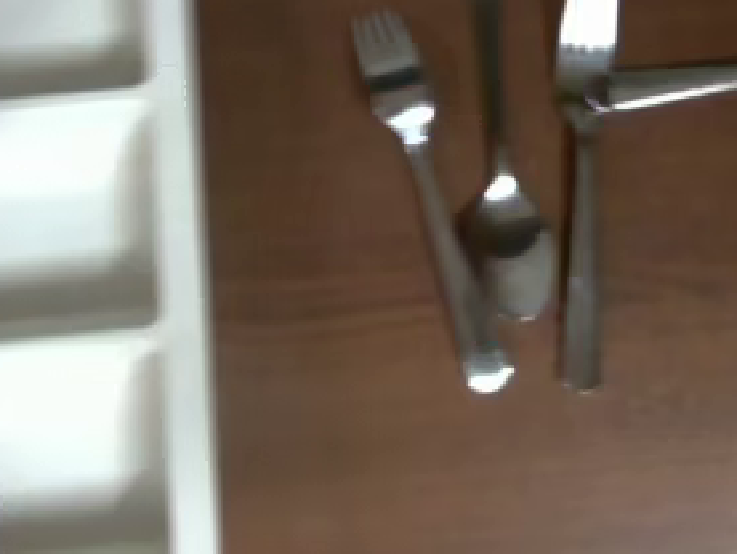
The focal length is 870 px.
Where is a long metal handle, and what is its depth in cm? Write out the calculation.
Location: (485, 366)
Edge pixels: (412, 144), (494, 389)
Apparent size = sqrt((494 - 412)^2 + (389 - 144)^2) = 258 px
Physical size: about 12.0 cm
Depth = focal length * physical size / apparent size = 870 * 12.0 / 258 = 40.5 cm
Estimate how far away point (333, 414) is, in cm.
39.3
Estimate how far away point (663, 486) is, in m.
0.387
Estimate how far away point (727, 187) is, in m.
0.414
